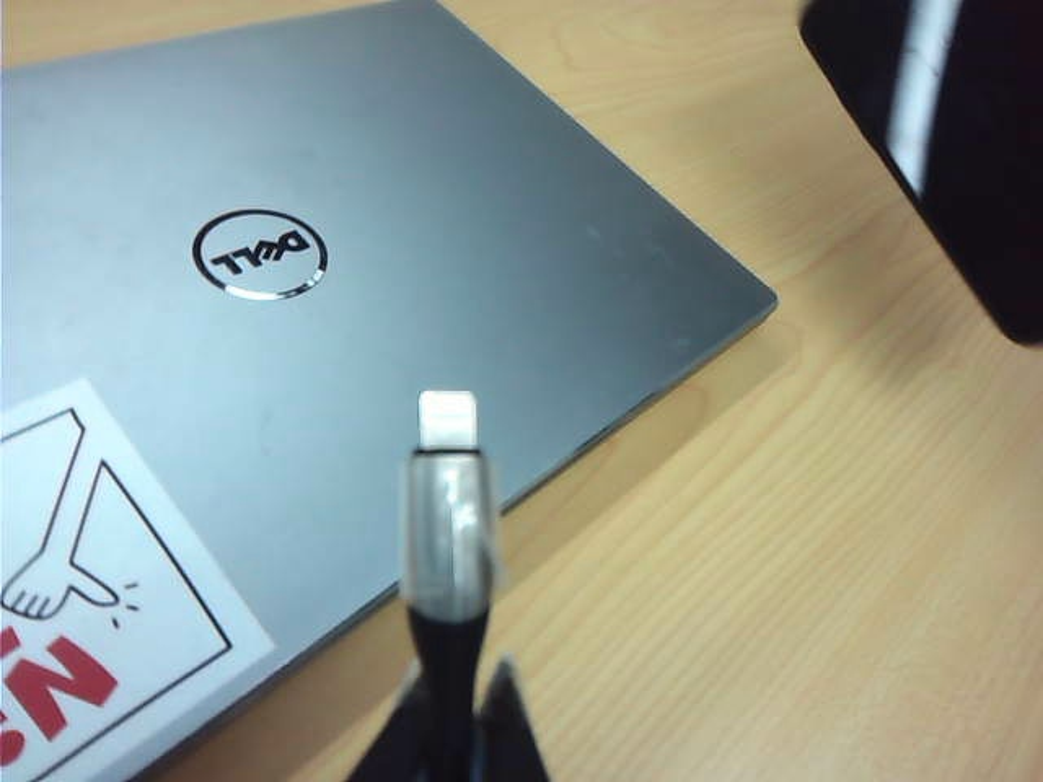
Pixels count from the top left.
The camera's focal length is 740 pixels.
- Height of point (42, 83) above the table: 2.2 cm.
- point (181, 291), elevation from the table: 2.1 cm.
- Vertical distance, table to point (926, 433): 0.0 cm.
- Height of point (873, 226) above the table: 0.0 cm.
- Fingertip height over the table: 10.4 cm.
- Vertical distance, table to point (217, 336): 2.1 cm.
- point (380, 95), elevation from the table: 2.1 cm.
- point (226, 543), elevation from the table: 2.0 cm.
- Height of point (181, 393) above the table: 2.0 cm.
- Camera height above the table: 20.1 cm.
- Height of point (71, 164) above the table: 2.1 cm.
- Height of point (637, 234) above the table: 2.1 cm.
